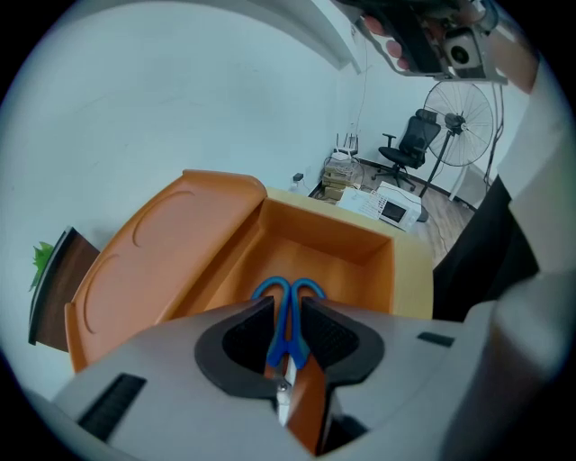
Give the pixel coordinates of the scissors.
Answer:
[289, 311]

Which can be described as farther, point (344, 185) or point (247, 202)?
point (344, 185)

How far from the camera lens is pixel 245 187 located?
0.132 m

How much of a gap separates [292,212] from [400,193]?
1.495 metres

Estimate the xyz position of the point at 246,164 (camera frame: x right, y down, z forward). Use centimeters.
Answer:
(-19.6, -30.9, 57.4)

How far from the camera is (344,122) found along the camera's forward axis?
150.3 centimetres

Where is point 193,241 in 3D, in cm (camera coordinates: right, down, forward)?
(-7.9, 0.9, 9.9)

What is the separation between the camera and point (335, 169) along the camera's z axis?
4.325 feet

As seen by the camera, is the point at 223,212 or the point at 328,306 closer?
the point at 328,306

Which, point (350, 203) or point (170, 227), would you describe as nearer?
point (170, 227)

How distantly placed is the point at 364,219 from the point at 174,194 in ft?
0.892

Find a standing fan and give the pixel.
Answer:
(463, 126)

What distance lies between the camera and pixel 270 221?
0.491 ft

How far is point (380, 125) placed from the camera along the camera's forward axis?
1569 mm

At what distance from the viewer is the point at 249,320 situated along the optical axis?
0.218 ft

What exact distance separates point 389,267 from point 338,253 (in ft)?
0.183

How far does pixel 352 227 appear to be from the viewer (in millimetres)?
115

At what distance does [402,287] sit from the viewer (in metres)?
0.128

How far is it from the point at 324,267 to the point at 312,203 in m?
0.124
